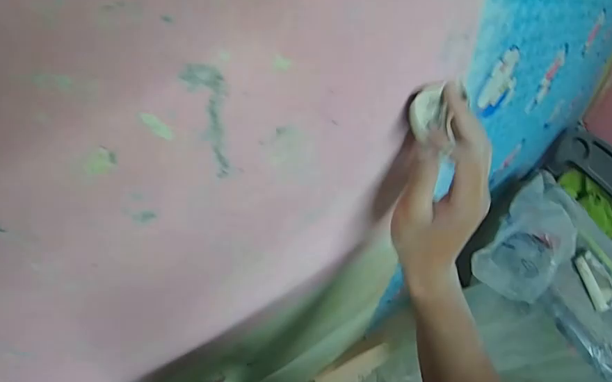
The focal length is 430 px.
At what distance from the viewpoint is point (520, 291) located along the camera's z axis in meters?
0.570

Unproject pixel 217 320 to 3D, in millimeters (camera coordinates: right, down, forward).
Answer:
(-79, 120, 377)

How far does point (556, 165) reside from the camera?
112.9 centimetres

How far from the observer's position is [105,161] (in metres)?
0.162

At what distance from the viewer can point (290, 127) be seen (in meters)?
0.234

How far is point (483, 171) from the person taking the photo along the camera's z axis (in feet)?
1.064

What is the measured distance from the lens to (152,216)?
0.683ft

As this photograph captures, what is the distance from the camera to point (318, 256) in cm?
41.9

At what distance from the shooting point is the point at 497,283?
1.925 feet

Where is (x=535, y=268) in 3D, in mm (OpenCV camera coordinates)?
(378, 113, 611)

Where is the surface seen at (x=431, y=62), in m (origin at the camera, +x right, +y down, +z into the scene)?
(0.092, -0.089, 0.285)

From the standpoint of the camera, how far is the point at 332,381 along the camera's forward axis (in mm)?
1440
